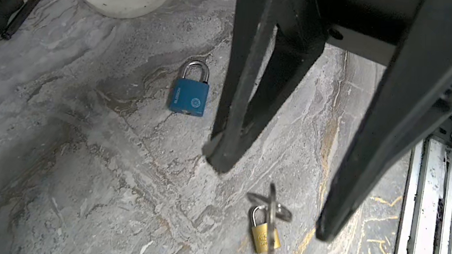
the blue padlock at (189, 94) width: 1.6 inches.
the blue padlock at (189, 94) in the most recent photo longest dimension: 2.7 inches.
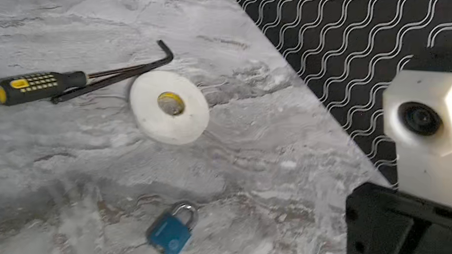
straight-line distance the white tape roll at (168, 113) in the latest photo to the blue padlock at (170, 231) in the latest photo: 6.6 inches.
